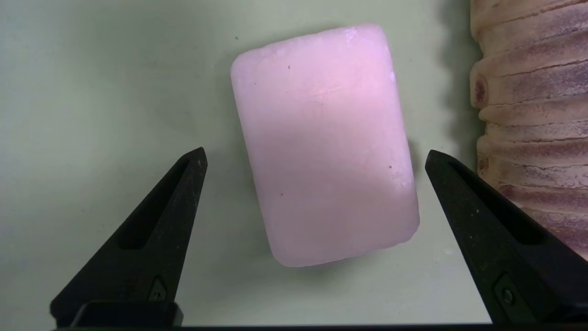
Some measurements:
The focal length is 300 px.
**the depth at the white rounded soap bar at column 324, row 147?**
107 mm

**In terms of depth, which comes first from the camera: pixel column 483, row 16 or pixel column 174, row 190?**
pixel column 174, row 190

**Pixel column 208, row 256 or pixel column 511, row 83: which one is farther away from the camera?**
pixel column 208, row 256

**How far is pixel column 265, row 176 from where the picture was taken?**
109 mm

**In terms of distance to the camera, which is greater: pixel column 19, row 313 or pixel column 284, row 199?**
pixel column 19, row 313

**Please determine how far apart the white rounded soap bar at column 324, row 147 and pixel column 174, row 190 are.**
53 mm

**how far away is pixel column 284, row 199 from pixel column 511, row 83**
95 mm

**Using depth, how far is pixel column 19, row 313 from pixel column 483, row 16?**
247 mm

